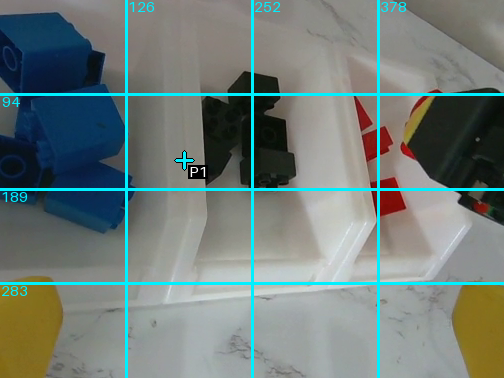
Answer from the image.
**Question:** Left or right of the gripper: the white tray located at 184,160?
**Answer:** left

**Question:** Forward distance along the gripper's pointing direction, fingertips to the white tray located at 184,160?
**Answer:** 11.7 centimetres

